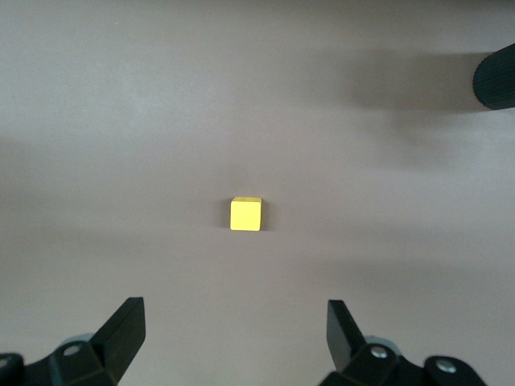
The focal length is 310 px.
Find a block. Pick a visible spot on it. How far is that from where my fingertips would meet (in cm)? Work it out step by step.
Where the fingertips would meet: at (239, 307), depth ≈ 16.4 cm
Block: at (245, 214), depth ≈ 51.7 cm
Forward = object depth - fingertip depth = 51.7 - 16.4 = 35.3 cm
Right of the fingertips ≈ -1.2 cm
Down from the fingertips ≈ -2.7 cm
Total distance = √(forward² + right² + down²) = √(35.3² + (-1.2)² + (-2.7)²) = 35.4 cm
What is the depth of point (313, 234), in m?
0.57
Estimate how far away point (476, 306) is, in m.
0.58
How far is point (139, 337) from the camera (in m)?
0.14
